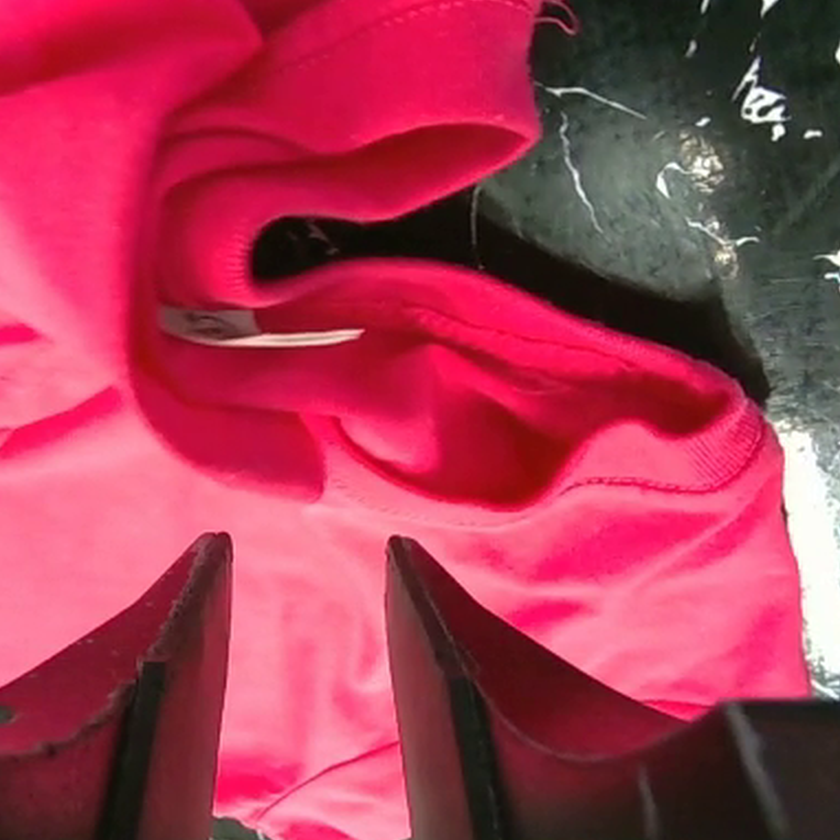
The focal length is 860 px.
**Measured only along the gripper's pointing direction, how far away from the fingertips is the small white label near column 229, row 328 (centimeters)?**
around 3.7 cm

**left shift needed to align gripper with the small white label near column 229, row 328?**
yes

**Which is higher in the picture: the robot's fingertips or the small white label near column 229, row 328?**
the small white label near column 229, row 328

